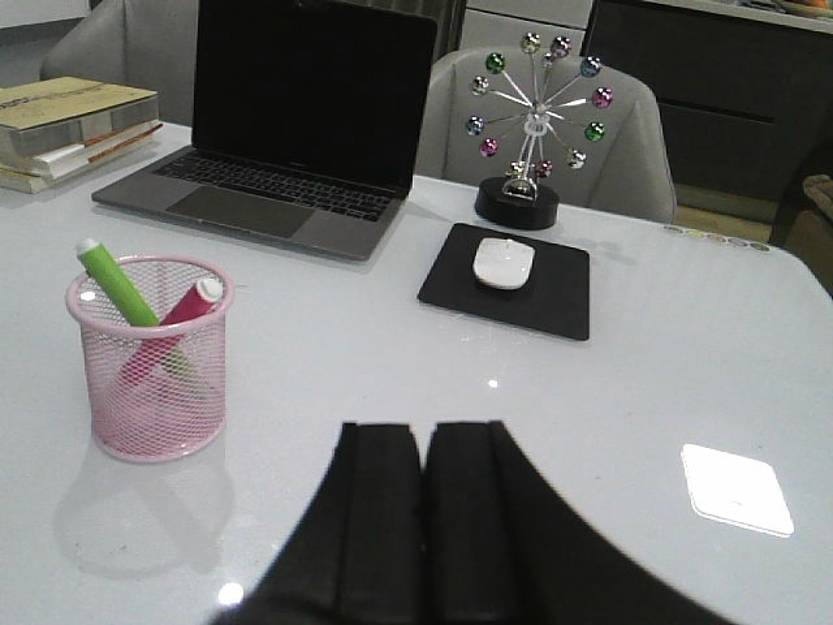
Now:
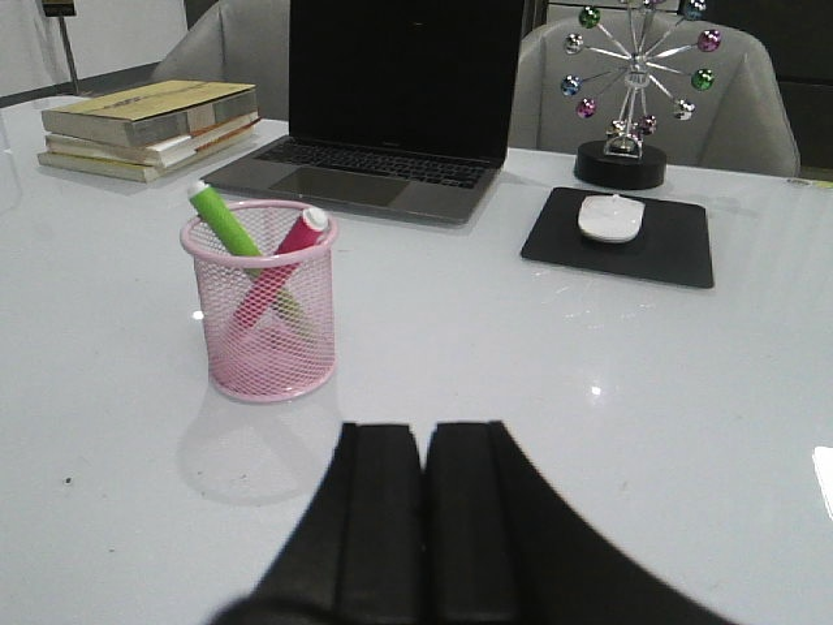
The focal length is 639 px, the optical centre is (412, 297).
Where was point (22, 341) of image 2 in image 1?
out of view
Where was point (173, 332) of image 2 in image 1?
[55, 378]
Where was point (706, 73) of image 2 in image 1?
[598, 126]
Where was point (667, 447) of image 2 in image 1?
hidden
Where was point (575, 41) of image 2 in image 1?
[481, 83]
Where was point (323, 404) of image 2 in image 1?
[210, 464]
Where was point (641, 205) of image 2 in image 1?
[531, 251]
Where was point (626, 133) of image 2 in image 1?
[523, 176]
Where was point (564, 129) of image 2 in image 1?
[469, 161]
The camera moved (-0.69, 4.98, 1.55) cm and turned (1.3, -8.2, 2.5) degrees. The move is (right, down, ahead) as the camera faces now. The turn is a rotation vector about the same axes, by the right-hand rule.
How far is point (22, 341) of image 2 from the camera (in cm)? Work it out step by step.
In image 1: out of view, so can't triangulate
Estimated depth ≈ 44.2 cm
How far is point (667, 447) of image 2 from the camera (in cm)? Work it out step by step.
In image 1: hidden, so can't triangulate
Estimated depth ≈ 36.6 cm
